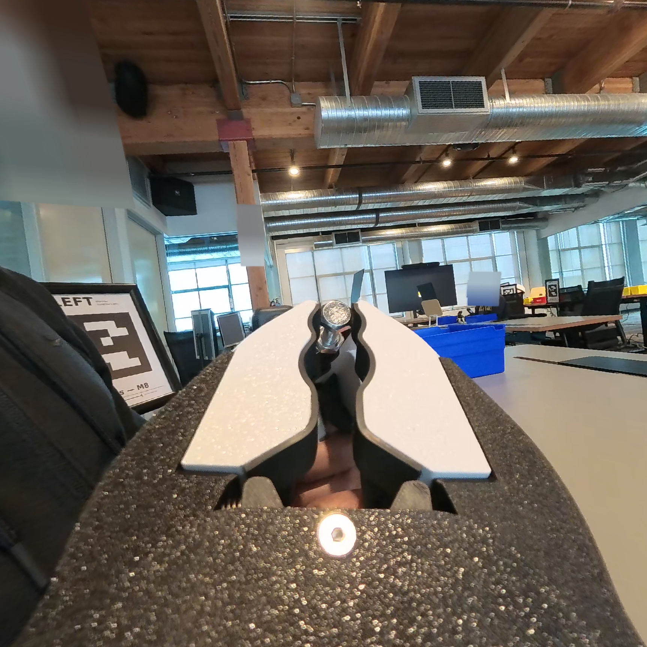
Input: Tell me the distance from the camera to point column 427, row 156. Report lengths in cm.
Output: 455 centimeters
Input: Tell me the distance from the camera to point column 589, row 118. Report lengths in cm.
Output: 294 centimeters
Input: Tell me the distance from the camera to point column 421, row 142. Report lengths in cm.
Output: 298 centimeters
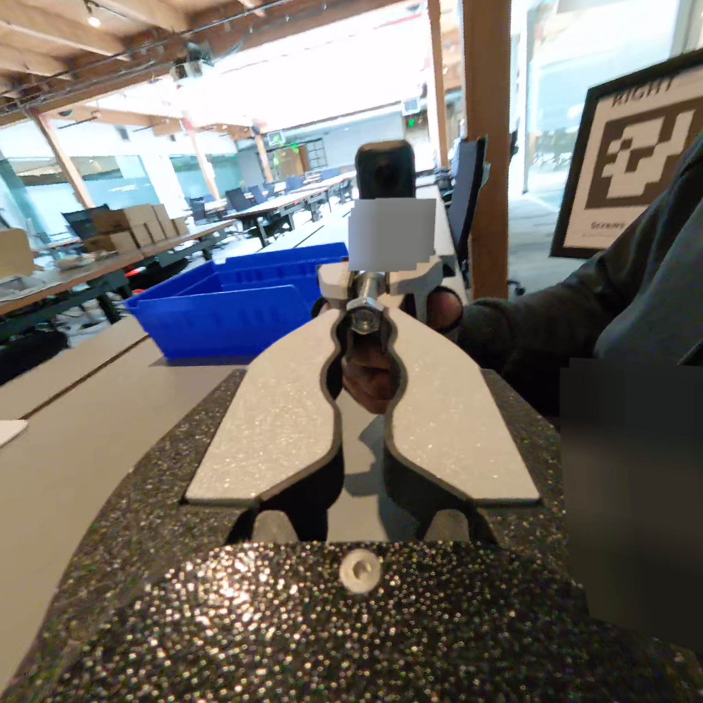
Input: Tell me the distance from the camera to point column 451, row 251. Report lengths in cm.
Output: 87 centimeters
Input: Tell me the distance from the camera to point column 634, row 270. Report lengths in cm.
Output: 31 centimeters
Input: Tell me the distance from the camera to point column 530, row 537. Report lengths in cm.
Output: 6 centimeters
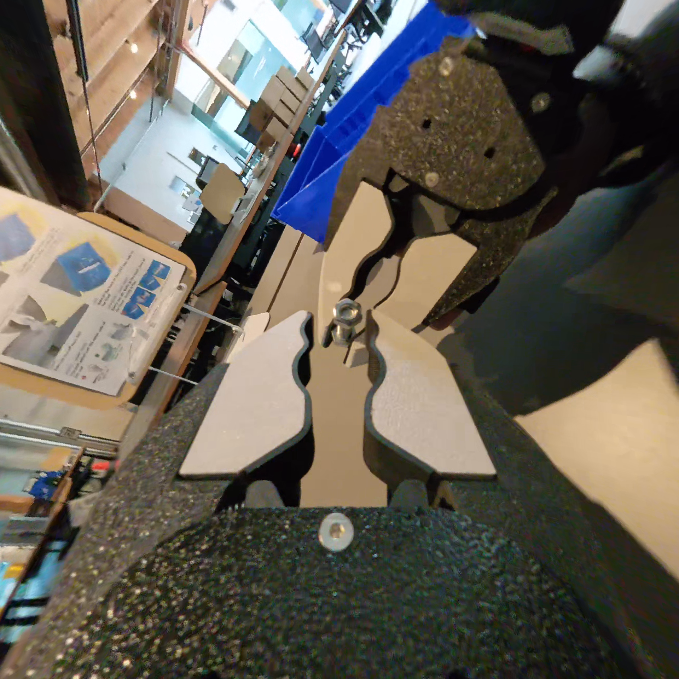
Input: Tell me the distance from the camera to point column 34, row 344. Report lengths in cm.
Output: 49 centimeters
Input: Tell me the distance from the camera to point column 499, row 121. Report lengths in cm.
Output: 11 centimeters
Input: Tell me the distance from the camera to point column 25, row 18. Report lengths in cm.
Output: 205 centimeters
